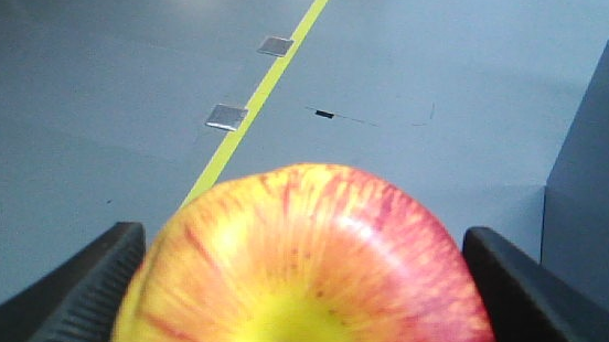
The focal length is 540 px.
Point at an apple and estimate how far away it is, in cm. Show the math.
Location: (303, 288)
Edge pixels: (129, 287), (474, 287)
Size in the image = 474 - 129 = 345 px
Real size ≈ 6.1 cm
Distance = focal length × real size / size in the image = 540 × 6.1 / 345 = 9.5 cm
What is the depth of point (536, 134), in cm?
176.8
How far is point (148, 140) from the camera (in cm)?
180.7
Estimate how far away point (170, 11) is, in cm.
238.3
